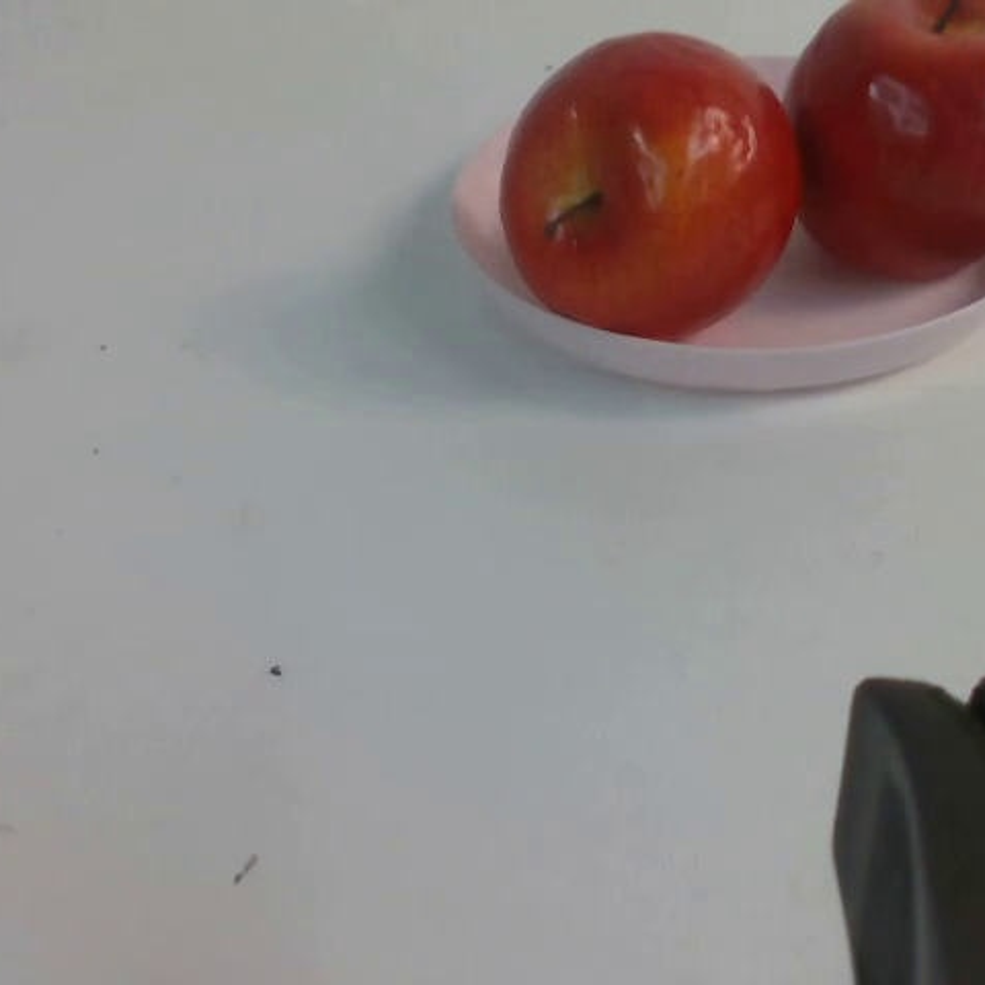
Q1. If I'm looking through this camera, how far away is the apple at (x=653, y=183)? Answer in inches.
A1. Roughly 12.0 inches

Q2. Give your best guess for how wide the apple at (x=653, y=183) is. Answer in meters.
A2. Roughly 0.077 meters

